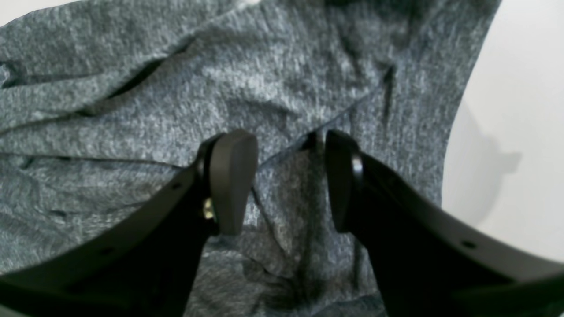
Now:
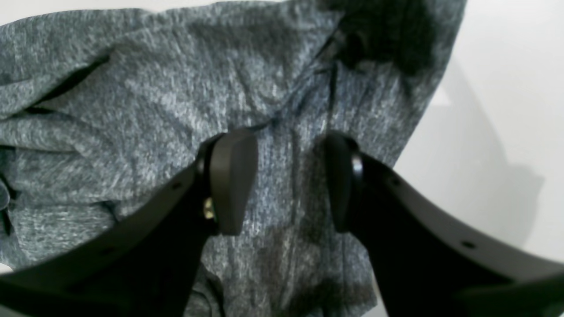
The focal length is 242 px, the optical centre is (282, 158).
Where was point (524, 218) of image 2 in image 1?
[453, 189]
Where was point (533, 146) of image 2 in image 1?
[460, 124]
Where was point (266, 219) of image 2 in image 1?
hidden
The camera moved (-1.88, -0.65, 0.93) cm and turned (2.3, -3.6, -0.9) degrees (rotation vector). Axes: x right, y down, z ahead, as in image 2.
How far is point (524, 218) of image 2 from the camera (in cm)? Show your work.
In image 1: (453, 189)
Lens distortion: small
With the camera's turn undone = (453, 189) rotated by (-2.3, 3.6, 0.9) degrees = (477, 204)
Disparity in x = 477 - 524 = -47 px
Pixels from centre = 477 - 282 = 195 px
Depth = (focal length * move right - pixels from centre * move ahead) / disparity = (242 * (-1.88) - 195 * 0.93) / (-47) = (-454.96 - 181.35) / (-47) = -636.31 / (-47) = 13.5 cm
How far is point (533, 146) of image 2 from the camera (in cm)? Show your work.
In image 1: (460, 124)
Lens distortion: small
With the camera's turn undone = (460, 124) rotated by (-2.3, 3.6, 0.9) degrees = (484, 135)
Disparity in x = 484 - 533 = -49 px
Pixels from centre = 484 - 282 = 202 px
Depth = (focal length * move right - pixels from centre * move ahead) / disparity = (242 * (-1.88) - 202 * 0.93) / (-49) = (-454.96 - 187.86) / (-49) = -642.82 / (-49) = 13.1 cm
